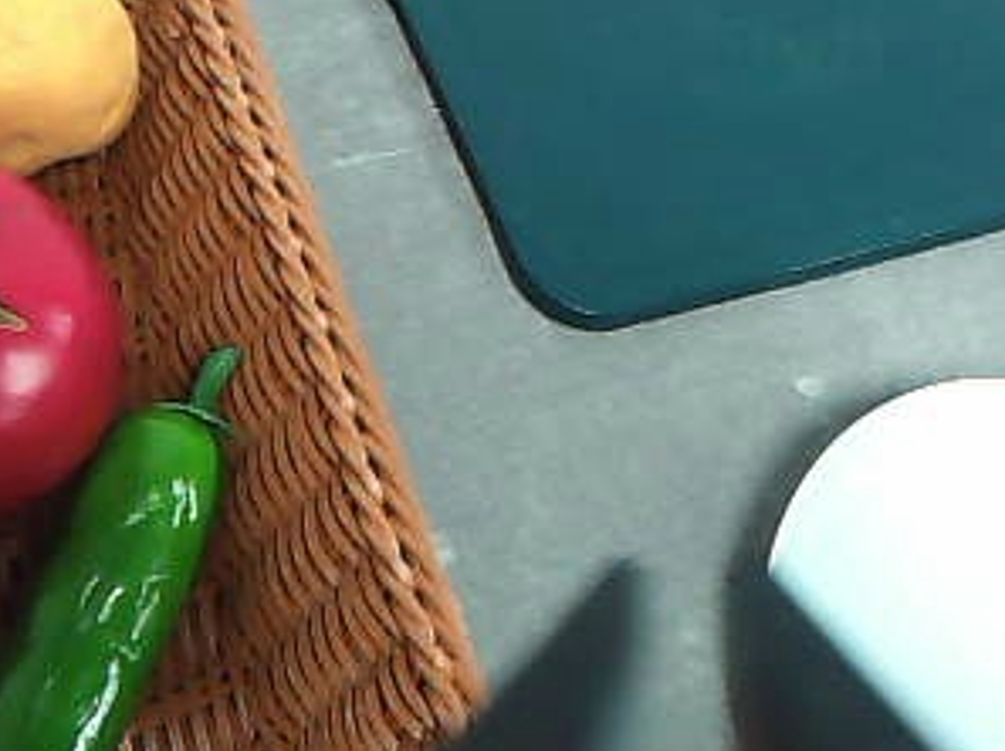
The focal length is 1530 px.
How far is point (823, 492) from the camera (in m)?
0.42
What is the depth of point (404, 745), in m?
0.31
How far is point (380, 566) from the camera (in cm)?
32.0
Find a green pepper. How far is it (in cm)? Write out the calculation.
Location: (113, 586)
Opposite edges: (1, 675), (121, 731)
Span in pixels = √((121 - 1)² + (731 - 675)²) = 132 px
Real span ≈ 2.6 cm
Depth = focal length × real span / span in pixels = 1530 × 2.6 / 132 = 30.1 cm
